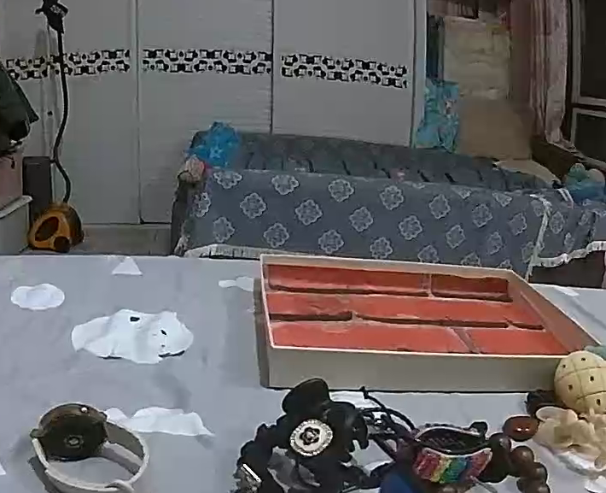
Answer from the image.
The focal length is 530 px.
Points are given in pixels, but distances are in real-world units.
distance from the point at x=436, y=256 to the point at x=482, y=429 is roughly 1.49 m
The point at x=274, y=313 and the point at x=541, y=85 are 3.59 m apart.
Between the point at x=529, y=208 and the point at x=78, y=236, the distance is 2.60 m.
